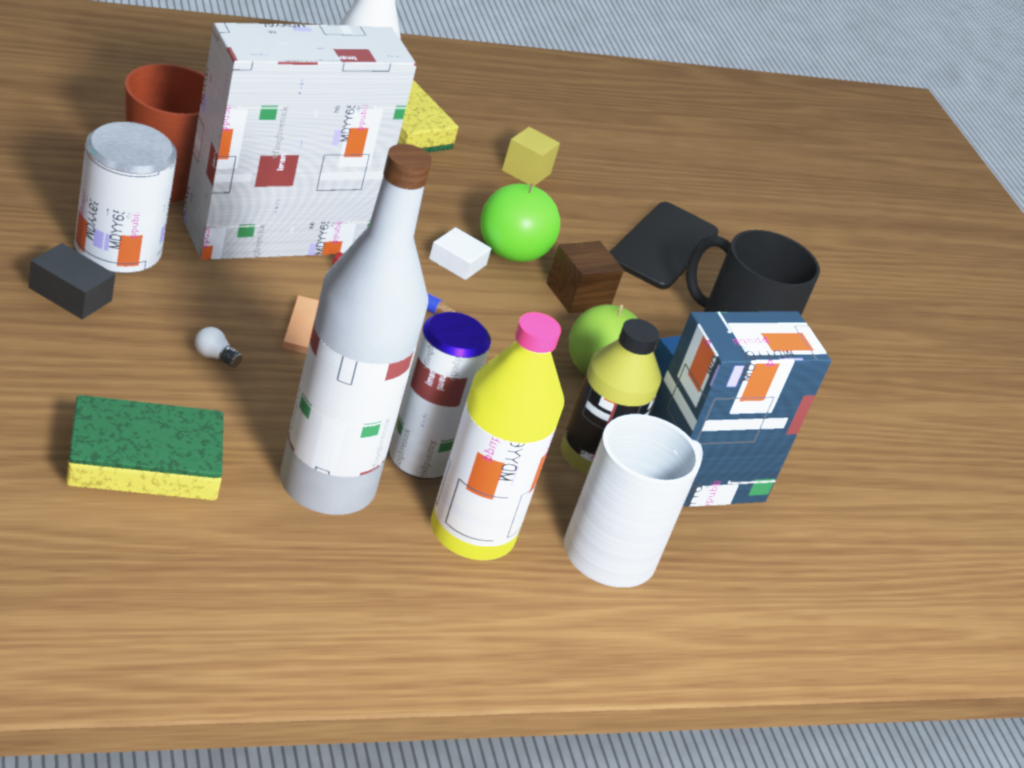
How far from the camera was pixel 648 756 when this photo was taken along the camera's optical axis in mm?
2431

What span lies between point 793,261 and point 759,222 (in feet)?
0.747

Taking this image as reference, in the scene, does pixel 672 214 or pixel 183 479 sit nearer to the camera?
pixel 183 479

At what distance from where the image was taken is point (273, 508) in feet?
4.295

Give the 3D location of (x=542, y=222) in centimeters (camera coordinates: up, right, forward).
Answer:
(14.9, 2.8, 160.2)

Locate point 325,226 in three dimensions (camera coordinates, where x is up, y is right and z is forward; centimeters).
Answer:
(14.1, -16.7, 155.3)

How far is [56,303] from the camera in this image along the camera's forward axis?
1428 mm

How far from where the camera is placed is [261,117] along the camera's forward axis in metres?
1.448

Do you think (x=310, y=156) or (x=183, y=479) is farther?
(x=310, y=156)

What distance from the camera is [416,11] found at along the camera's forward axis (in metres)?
3.974

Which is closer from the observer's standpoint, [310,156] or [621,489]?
[621,489]

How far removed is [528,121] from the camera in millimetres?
1854

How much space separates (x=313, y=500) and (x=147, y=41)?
0.684 m

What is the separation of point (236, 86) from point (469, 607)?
47.1 centimetres

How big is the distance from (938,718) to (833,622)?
0.108 m

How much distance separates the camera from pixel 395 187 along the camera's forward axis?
1.165m

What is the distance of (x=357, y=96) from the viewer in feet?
4.829
